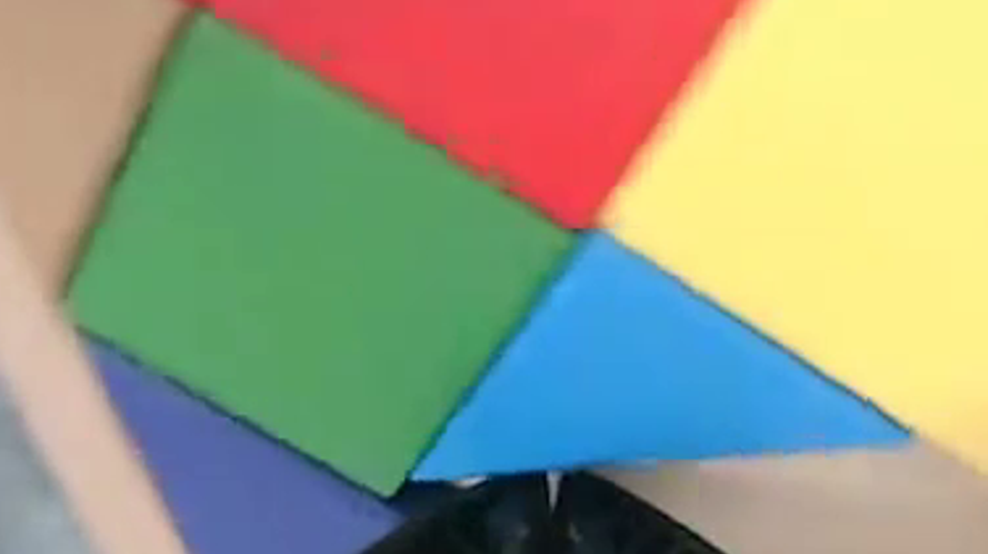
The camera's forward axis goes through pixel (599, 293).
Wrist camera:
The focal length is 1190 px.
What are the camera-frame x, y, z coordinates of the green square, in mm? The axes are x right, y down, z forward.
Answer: (-32, -4, 121)
